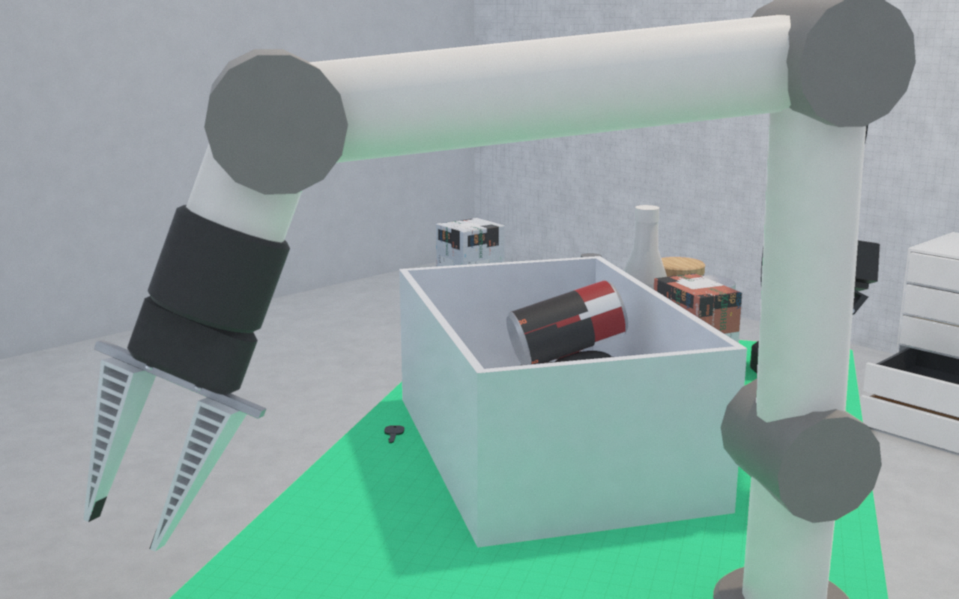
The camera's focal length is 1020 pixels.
* **the can width estimate:** 0.064 m
* **the can length:** 0.130 m
* **spatial distance the key at <393, 432> to the can at <567, 323>:** 0.247 m
